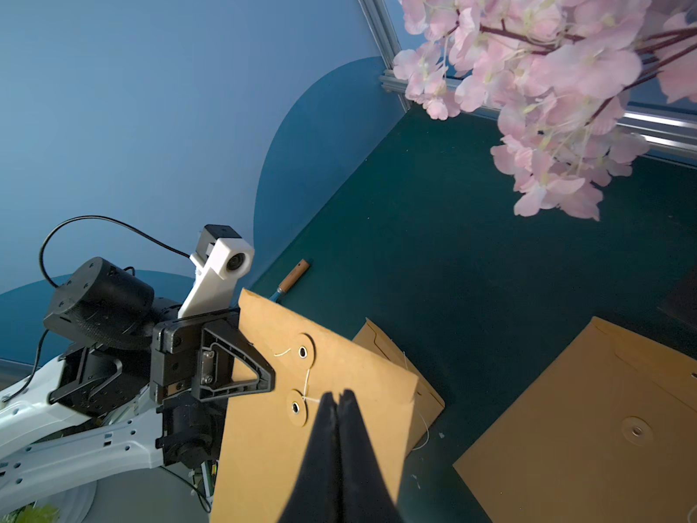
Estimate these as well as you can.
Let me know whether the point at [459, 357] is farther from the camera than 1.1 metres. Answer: nope
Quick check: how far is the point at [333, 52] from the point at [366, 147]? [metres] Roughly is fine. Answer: Best guess: 0.22 metres.
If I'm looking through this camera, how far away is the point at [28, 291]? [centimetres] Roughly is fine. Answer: That's 53 centimetres.
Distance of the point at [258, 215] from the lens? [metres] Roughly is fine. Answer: 0.70 metres or so.
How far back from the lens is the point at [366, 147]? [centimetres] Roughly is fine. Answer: It's 78 centimetres away.
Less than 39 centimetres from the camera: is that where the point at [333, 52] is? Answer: nope
